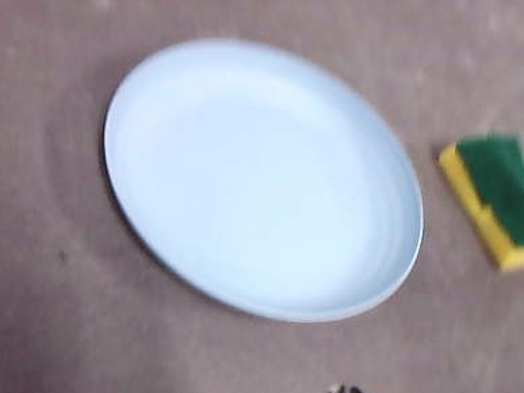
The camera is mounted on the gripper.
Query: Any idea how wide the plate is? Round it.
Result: Around 20 cm across.
